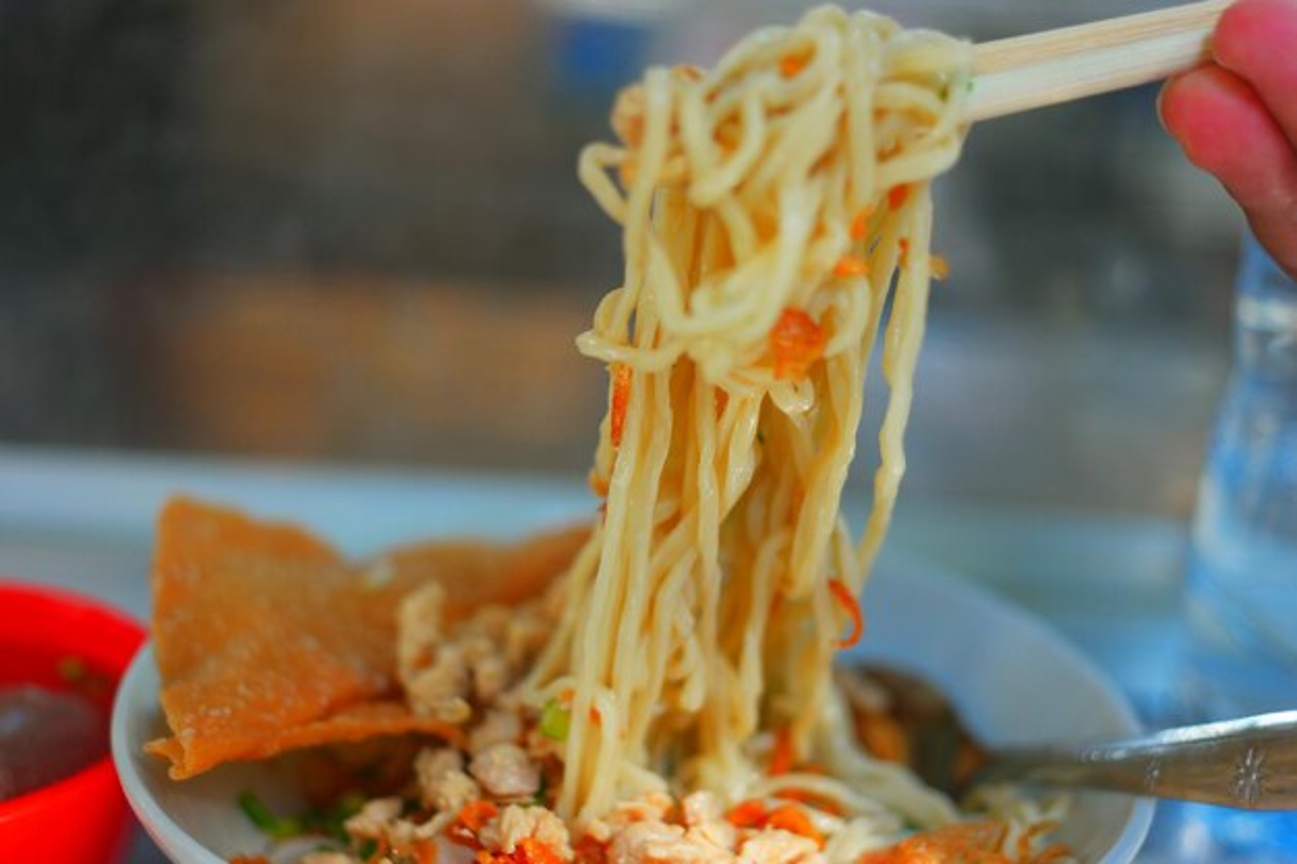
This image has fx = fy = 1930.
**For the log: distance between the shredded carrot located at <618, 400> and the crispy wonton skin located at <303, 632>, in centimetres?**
7.6 cm

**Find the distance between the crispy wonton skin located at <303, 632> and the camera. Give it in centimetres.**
34.2 cm

